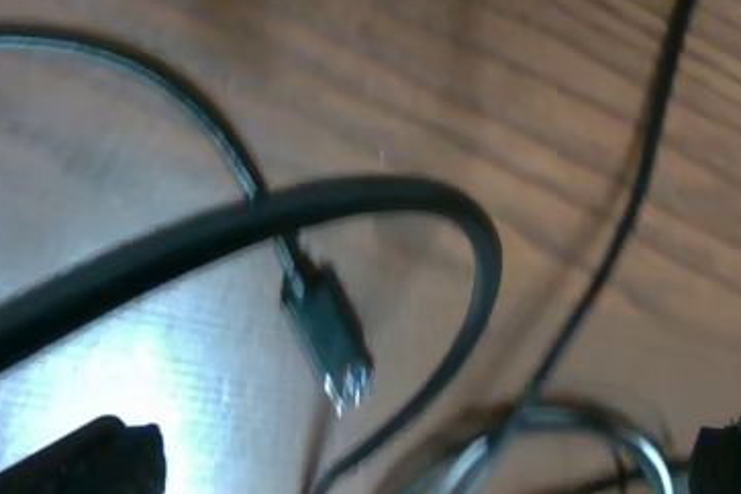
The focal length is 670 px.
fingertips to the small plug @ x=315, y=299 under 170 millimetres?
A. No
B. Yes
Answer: B
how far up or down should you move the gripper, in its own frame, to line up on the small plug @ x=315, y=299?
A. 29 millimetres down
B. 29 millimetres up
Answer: A
